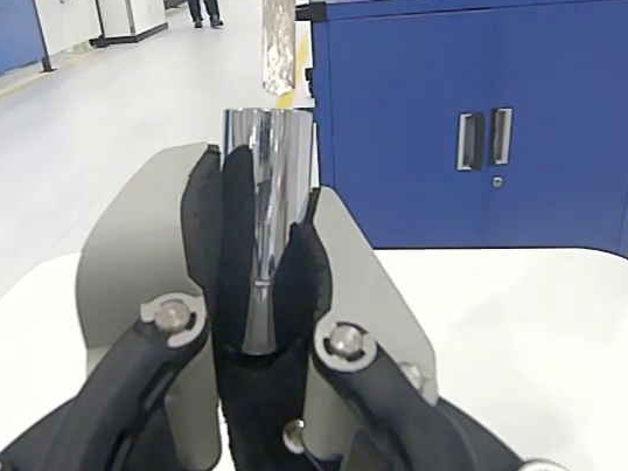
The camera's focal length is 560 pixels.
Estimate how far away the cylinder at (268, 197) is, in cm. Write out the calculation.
True size ≈ 4.7 cm
Opposite edges: (268, 109), (268, 353)
Size in pixels = 353 − 109 = 244 px
Depth = focal length × true size / size in pixels = 560 × 4.7 / 244 = 10.8 cm
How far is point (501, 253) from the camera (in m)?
0.54
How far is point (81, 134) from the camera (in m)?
3.27
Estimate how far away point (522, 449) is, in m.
0.33
